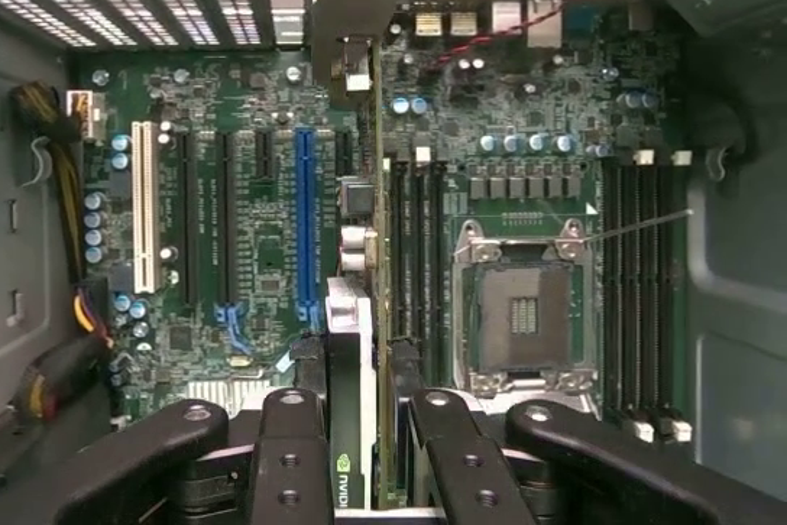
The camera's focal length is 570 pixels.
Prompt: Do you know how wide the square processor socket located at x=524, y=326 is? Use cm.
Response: 4.9 centimeters

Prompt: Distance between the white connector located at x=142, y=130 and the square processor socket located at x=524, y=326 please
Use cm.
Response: 22.4 centimeters

